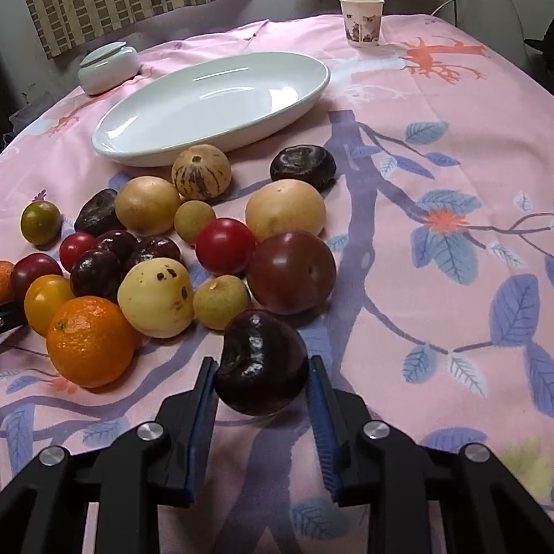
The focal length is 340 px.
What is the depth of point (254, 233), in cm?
18.3
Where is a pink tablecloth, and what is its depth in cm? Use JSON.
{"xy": [518, 152], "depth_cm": 20.3}
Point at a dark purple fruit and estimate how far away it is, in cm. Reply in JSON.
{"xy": [260, 362], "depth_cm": 10.7}
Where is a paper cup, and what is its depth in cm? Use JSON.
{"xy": [361, 20], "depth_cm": 39.6}
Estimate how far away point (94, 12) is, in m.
0.91
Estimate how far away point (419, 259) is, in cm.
16.7
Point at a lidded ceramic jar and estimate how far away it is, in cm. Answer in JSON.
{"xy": [109, 66], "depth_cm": 52.8}
